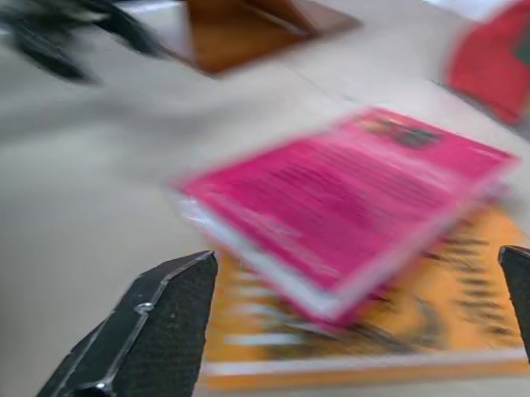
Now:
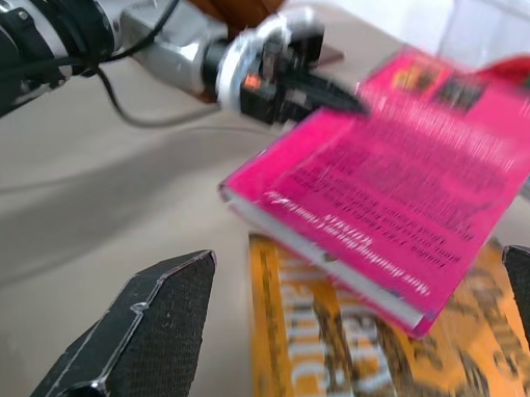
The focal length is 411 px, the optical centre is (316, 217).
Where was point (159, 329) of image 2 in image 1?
on the gripper
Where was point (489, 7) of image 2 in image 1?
out of view
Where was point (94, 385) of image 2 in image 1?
on the gripper
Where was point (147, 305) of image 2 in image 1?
on the gripper
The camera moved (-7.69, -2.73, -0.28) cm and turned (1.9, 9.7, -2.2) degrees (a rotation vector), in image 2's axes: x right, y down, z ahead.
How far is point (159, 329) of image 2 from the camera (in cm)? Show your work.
Same point in image 1: it moves with the camera, so can't triangulate
Estimated depth ~ 7.1 cm
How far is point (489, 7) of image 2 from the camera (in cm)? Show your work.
Same point in image 1: out of view, so can't triangulate
Estimated depth ~ 45.0 cm
